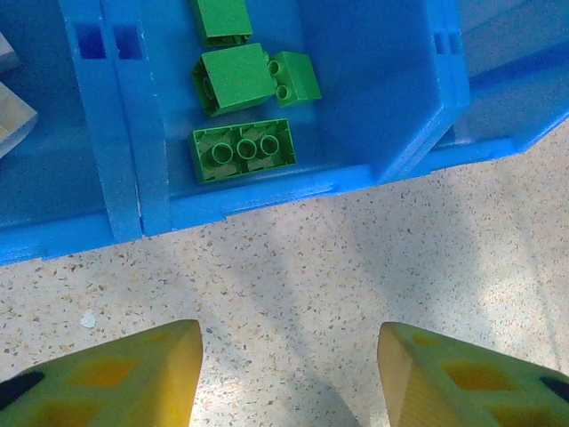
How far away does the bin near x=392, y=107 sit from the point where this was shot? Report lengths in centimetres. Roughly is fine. Roughly 19 centimetres.
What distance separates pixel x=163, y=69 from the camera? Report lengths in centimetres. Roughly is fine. 21 centimetres.
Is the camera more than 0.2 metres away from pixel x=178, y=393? no
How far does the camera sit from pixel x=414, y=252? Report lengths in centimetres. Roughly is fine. That's 31 centimetres.
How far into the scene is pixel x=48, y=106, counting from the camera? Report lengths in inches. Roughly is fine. It's roughly 7 inches from the lens.
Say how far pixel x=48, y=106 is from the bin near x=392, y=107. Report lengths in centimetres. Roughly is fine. I get 19 centimetres.
